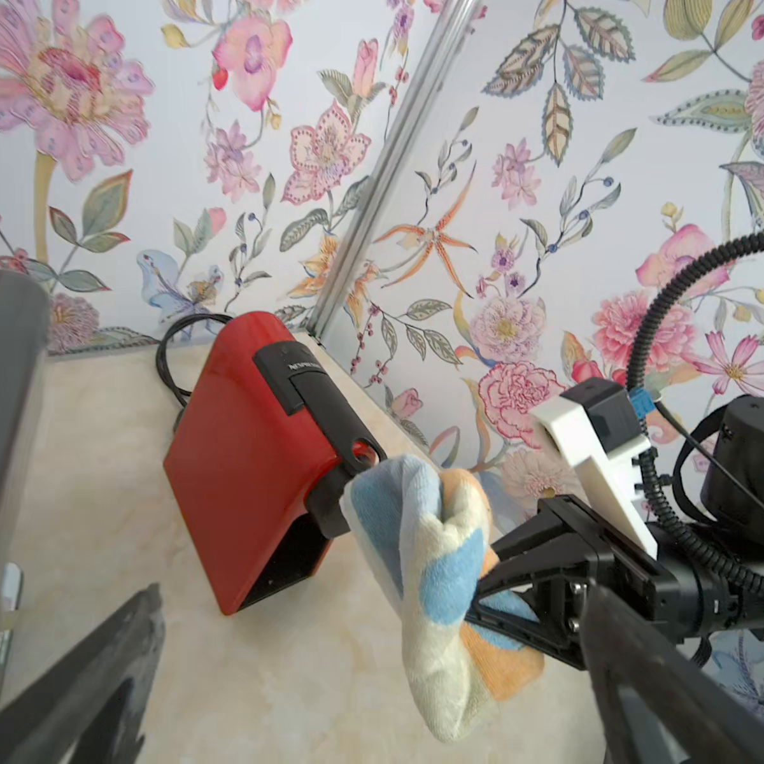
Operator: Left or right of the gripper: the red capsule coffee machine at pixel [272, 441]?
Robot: Left, no doubt.
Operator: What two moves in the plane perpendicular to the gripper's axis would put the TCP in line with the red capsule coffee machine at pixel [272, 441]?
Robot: Move the gripper 8.3 cm to the left and 11.5 cm down.
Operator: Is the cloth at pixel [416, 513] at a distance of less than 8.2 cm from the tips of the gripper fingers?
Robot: no
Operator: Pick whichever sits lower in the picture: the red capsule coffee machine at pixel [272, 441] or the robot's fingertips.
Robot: In the picture, the robot's fingertips appear lower than the red capsule coffee machine at pixel [272, 441].
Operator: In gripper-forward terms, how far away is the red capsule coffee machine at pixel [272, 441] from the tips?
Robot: 22.4 cm along the approach axis.
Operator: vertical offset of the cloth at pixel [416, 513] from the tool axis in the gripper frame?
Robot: For the arm to point straight at the cloth at pixel [416, 513], its up/down shift in the gripper frame is 6.0 cm down.
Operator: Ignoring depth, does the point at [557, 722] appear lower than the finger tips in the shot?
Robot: Yes.
